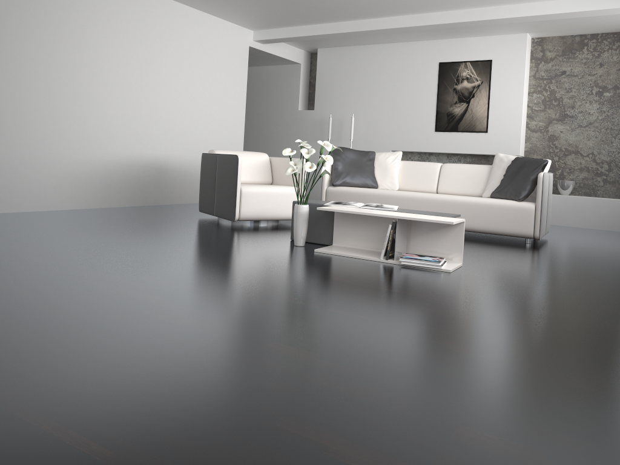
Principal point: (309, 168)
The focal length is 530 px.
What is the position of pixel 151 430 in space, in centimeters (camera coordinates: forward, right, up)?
(123, -36, -60)

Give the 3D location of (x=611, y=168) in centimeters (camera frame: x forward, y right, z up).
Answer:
(677, 383, 0)

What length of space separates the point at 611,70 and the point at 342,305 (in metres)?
6.04

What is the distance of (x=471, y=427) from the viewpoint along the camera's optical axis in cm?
133

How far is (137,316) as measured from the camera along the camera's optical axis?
6.79ft

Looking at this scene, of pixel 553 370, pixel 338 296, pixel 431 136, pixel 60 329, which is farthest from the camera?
pixel 431 136

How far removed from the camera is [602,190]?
6.82m

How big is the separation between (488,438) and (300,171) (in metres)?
2.68

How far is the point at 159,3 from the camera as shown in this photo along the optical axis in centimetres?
632

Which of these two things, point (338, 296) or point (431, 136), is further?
point (431, 136)

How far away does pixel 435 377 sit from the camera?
5.36 ft

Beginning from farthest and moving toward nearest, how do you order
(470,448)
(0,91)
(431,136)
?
(431,136), (0,91), (470,448)

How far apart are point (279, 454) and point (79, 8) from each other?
5.35 meters

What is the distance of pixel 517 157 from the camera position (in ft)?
17.5

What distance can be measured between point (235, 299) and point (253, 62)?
7.15 metres

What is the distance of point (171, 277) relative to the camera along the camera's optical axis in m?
2.76

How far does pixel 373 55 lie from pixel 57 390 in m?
7.43

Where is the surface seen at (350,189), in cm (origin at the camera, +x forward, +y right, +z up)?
(567, 43, -23)

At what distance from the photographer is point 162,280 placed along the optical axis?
8.76 feet

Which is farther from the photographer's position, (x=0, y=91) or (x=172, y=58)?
(x=172, y=58)

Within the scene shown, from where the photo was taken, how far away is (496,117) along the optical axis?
7.26m

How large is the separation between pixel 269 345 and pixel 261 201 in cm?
315
